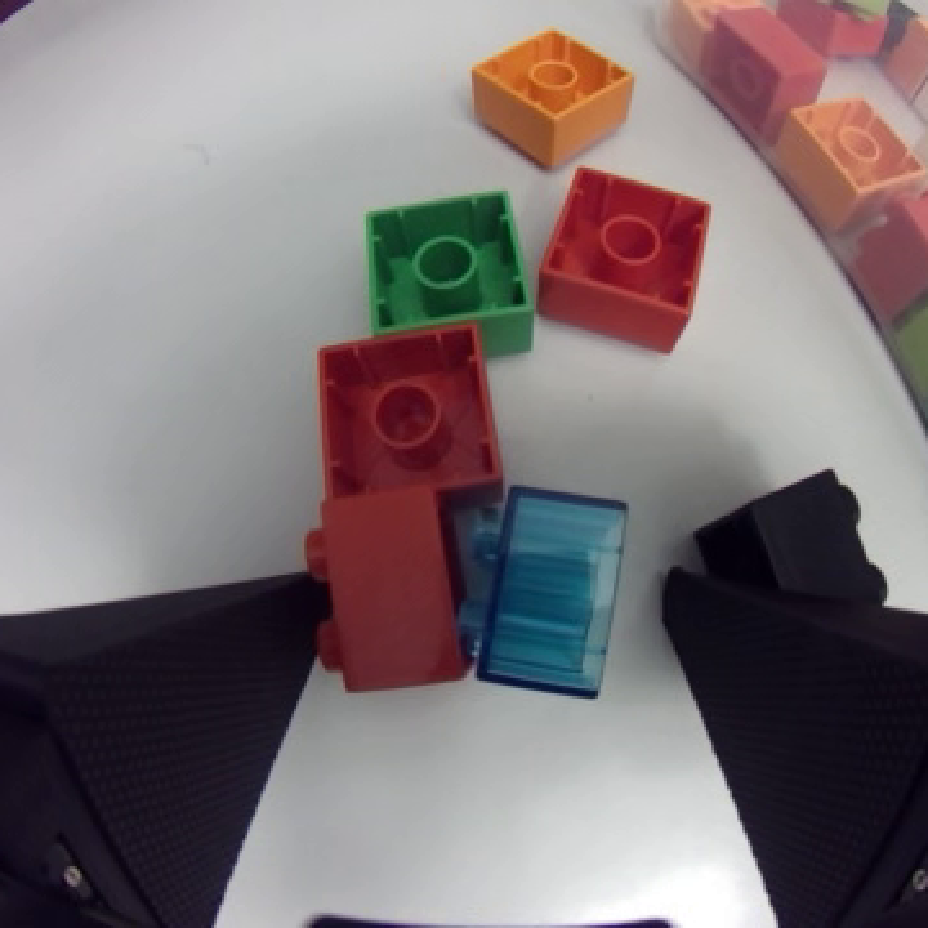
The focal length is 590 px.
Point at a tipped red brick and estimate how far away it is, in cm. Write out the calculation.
Location: (390, 599)
Endpoints: (331, 594), (460, 581)
Size in the image = sqrt((460 - 331)^2 + (594 - 581)^2) = 130 px
True size ≈ 2.0 cm
Distance from the camera = focal length * true size / size in the image = 590 * 2.0 / 130 = 9.1 cm
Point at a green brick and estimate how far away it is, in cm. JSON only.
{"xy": [452, 271], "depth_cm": 12.6}
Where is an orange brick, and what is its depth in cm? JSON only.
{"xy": [555, 94], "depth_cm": 13.5}
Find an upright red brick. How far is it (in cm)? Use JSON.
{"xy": [406, 411], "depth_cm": 11.2}
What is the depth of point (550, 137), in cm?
13.5
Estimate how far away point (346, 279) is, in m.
0.14
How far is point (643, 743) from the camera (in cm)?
10.6
